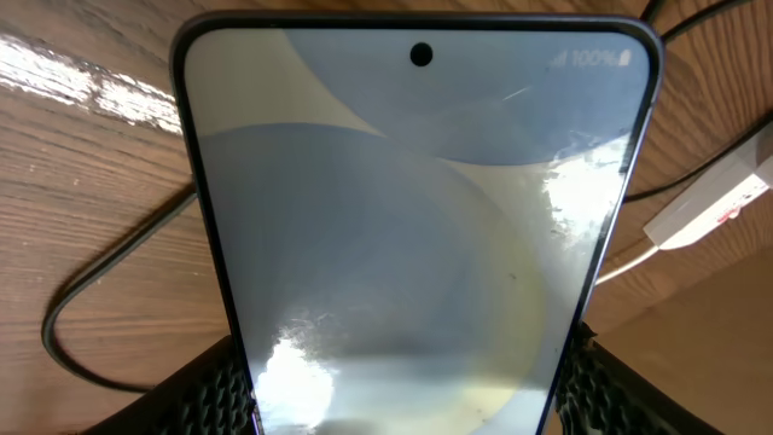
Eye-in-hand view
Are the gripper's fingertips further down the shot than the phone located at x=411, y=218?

Yes

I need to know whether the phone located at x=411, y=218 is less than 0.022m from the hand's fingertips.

No

